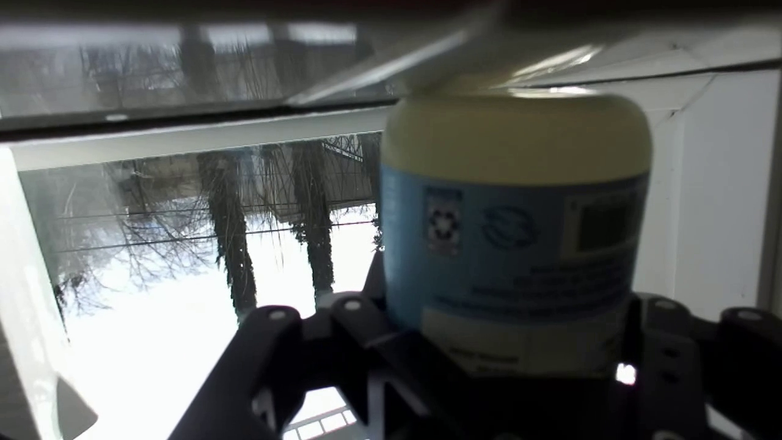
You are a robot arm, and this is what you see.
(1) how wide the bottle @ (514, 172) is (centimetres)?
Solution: Around 5.6 centimetres, I'd say.
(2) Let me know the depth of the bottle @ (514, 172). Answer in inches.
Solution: I'd estimate 3.4 inches.
